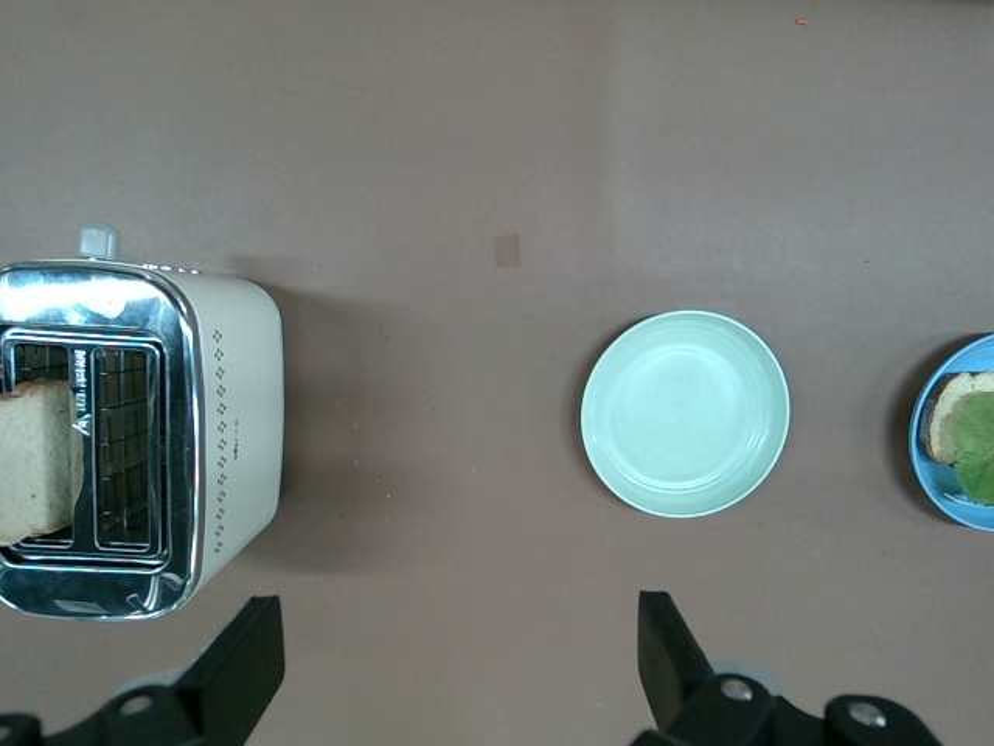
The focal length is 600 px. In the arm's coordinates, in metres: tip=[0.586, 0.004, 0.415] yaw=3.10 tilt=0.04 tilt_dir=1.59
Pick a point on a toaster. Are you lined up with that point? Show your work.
Toaster: at (218, 435)
Spot straight below the gripper: (490, 388)
Error right in the picture ≈ -0.194 m
Error up in the picture ≈ -0.007 m
Picture right, in the arm's axes = (cos(yaw), sin(yaw)) = (cos(3.10), sin(3.10)) = (-0.999, 0.042)
Picture up, in the arm's axes = (-sin(yaw), cos(yaw)) = (-0.042, -0.999)
Move = error right × picture right + error up × picture up = -0.194 × (-0.999, 0.042) + (-0.007) × (-0.042, -0.999) = (0.194, -0.001) m
Goal = tip + move = (0.586, 0.004) + (0.194, -0.001) = (0.780, 0.003) m
Length of the move = √(0.194² + (-0.001)²) = 0.194 m
Lined up (within 0.02 m)? 0.194 ≥ 0.02, so no
